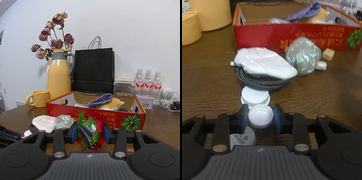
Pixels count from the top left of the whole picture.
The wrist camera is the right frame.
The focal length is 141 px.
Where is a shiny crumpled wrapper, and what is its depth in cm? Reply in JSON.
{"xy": [303, 57], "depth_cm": 20.8}
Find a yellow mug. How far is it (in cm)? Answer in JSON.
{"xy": [184, 30], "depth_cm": 32.8}
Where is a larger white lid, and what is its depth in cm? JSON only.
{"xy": [255, 96], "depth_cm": 18.4}
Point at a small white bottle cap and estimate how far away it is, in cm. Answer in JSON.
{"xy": [261, 118], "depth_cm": 13.1}
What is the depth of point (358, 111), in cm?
17.1
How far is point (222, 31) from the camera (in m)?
0.412
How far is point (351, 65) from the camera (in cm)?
26.0
